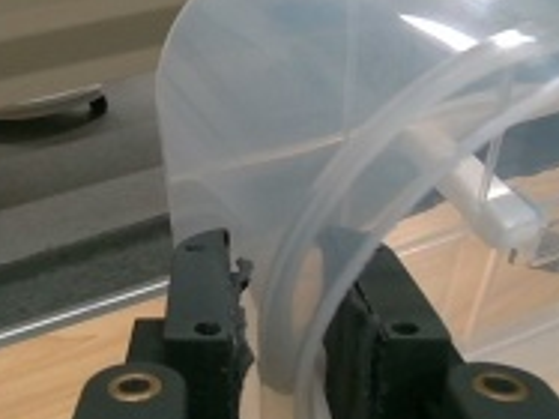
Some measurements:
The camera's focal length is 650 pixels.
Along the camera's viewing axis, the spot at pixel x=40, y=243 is 146 centimeters out.
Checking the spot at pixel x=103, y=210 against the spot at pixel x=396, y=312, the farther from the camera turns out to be the spot at pixel x=103, y=210.
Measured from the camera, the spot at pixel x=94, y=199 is 160 centimeters away.
